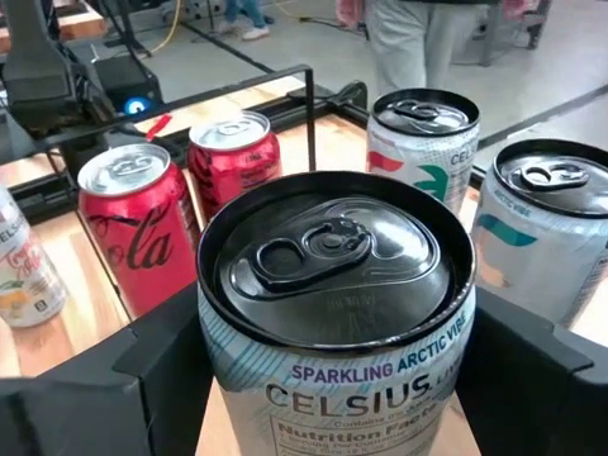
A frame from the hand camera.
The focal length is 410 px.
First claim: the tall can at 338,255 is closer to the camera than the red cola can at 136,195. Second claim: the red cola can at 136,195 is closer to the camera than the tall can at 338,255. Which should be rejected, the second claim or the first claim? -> The second claim
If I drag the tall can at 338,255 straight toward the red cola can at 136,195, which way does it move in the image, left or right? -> Left
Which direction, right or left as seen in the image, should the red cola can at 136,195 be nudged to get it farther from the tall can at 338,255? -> Left
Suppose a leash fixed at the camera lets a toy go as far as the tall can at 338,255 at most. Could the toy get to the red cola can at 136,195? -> No
